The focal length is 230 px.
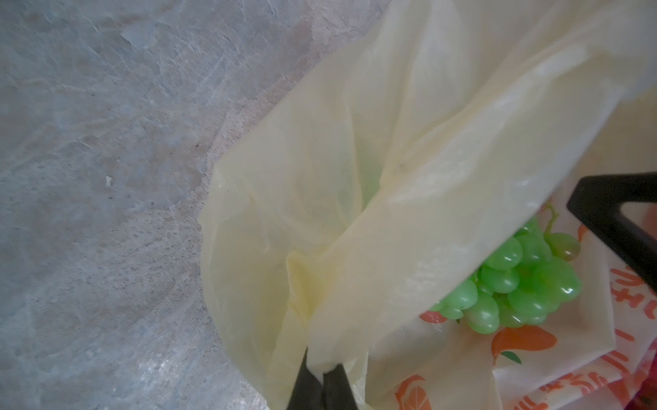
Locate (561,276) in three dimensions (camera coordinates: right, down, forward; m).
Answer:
(0.119, 0.030, 0.113)

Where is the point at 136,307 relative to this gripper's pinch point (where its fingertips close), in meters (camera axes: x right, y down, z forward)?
(-0.092, -0.006, 0.019)

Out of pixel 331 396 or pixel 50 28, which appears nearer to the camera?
pixel 331 396

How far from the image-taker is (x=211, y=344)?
12.2cm

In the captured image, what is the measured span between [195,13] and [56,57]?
7.2 centimetres

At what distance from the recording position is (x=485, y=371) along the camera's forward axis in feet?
0.44

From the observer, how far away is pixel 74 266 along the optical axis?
0.11 m

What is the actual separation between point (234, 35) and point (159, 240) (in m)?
0.12

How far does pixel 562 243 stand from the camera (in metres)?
0.13

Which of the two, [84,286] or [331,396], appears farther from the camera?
[84,286]

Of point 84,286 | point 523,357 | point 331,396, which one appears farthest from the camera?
point 523,357

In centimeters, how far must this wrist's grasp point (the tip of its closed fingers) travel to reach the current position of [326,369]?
2.2

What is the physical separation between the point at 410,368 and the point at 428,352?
0.052 ft

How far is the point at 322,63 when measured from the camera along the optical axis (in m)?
0.15

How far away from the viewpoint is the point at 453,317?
0.452 ft

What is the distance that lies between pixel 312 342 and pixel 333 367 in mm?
11

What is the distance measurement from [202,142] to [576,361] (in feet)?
0.77

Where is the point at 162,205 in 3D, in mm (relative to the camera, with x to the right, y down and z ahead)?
(-84, -3, 122)

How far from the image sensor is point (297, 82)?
149mm

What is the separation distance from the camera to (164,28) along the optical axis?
0.424 ft

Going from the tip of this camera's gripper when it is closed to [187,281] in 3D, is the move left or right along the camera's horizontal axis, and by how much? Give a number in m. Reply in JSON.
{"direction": "left", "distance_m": 0.071}

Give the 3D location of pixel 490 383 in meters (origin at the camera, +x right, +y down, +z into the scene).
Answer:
(0.097, 0.092, 0.131)

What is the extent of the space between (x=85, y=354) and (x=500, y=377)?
0.22 m

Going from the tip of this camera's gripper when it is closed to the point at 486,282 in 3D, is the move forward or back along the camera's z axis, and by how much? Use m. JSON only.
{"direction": "forward", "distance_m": 0.029}

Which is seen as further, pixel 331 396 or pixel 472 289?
pixel 472 289

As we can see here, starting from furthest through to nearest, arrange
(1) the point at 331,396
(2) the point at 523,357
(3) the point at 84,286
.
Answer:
(2) the point at 523,357, (3) the point at 84,286, (1) the point at 331,396

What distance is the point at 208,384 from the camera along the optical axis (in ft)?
0.39
